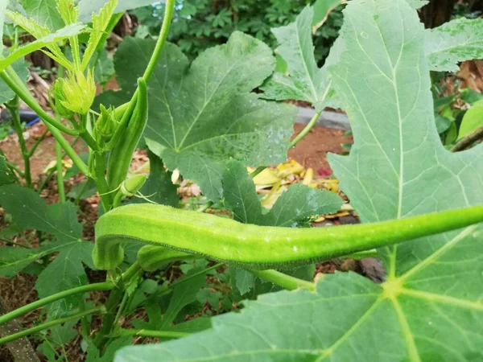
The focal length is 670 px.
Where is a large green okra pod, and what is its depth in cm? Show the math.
Location: (128, 139)
Edge pixels: (111, 189), (145, 81)
Size in pixels = sqrt((145 - 111)^2 + (189 - 81)^2) = 113 px
Real size ≈ 10.1 cm
Depth = focal length * real size / size in pixels = 670 * 10.1 / 113 = 59.9 cm
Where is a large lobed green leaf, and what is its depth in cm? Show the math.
Location: (208, 108)
Edge pixels: (117, 56), (286, 151)
Size in pixels = sqrt((286 - 117)^2 + (151 - 56)^2) = 194 px
Real size ≈ 21.0 cm
Depth = focal length * real size / size in pixels = 670 * 21.0 / 194 = 72.5 cm
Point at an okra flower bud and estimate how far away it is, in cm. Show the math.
Location: (75, 92)
Edge pixels: (56, 110), (93, 74)
Size in pixels = sqrt((93 - 56)^2 + (110 - 74)^2) = 52 px
Real size ≈ 4.3 cm
Depth = focal length * real size / size in pixels = 670 * 4.3 / 52 = 55.4 cm
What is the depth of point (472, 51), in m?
0.644
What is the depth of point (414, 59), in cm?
53.6
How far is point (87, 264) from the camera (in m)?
0.655
